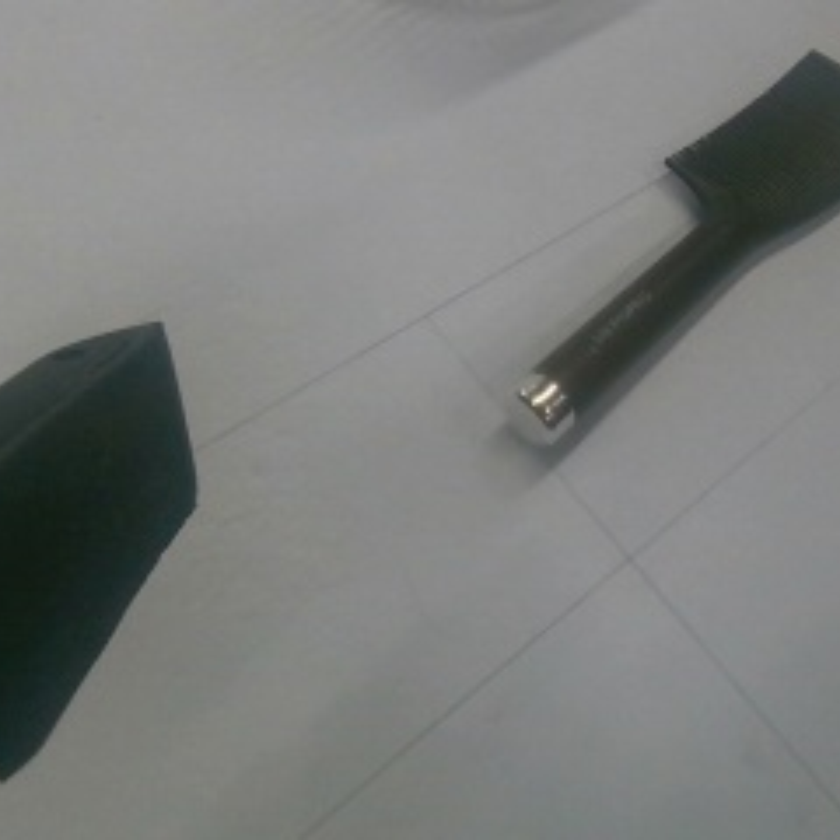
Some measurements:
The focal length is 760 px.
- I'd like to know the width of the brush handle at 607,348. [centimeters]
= 1.9
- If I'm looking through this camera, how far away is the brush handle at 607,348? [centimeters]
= 21.2
